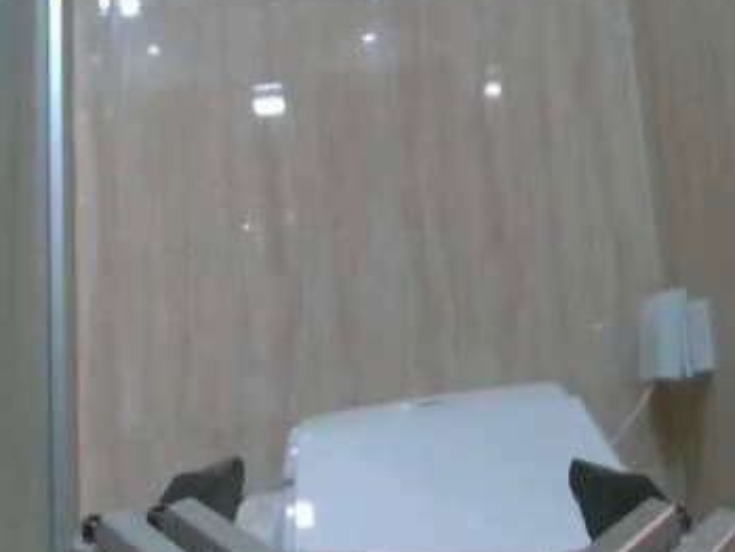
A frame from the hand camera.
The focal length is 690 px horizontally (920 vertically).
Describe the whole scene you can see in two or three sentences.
A glossy beige surface with faint vertical streaks fills most of the view and reflects several bright lights. A smooth white object that looks like a toilet lid is at the bottom, between two dark gripper fingers. A pale, boxy item is on the right, and a light metallic strip runs down the left side.
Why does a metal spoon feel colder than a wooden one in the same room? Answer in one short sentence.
Metal conducts heat away from your hand faster than wood does.
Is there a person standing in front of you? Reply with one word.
No
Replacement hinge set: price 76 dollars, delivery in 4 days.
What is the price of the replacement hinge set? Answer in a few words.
76 dollars
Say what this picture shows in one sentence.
It shows a white, toilet-like fixture against shiny beige panelling, with the dark tips of a gripper in the foreground.
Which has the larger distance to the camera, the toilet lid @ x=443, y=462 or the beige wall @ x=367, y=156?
Looks like the beige wall.
